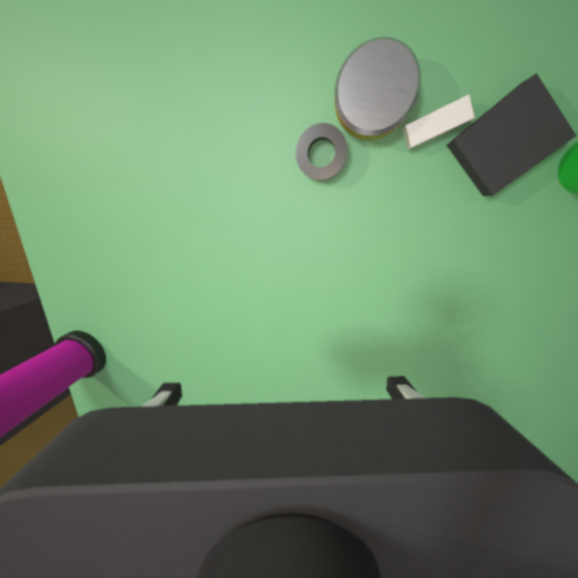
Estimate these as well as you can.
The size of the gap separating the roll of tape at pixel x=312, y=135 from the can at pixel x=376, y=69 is 0.006 meters.
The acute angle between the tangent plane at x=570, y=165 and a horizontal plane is 87°.
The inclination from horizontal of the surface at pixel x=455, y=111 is 0°.
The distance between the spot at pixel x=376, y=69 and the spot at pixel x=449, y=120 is 0.093 meters.
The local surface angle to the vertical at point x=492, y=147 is 90°.
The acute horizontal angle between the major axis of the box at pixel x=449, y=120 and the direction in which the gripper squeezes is 23°.
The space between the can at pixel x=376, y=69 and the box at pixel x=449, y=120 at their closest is 0.005 meters.
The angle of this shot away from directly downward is 21°.
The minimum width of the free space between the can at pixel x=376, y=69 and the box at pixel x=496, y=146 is 0.055 meters.
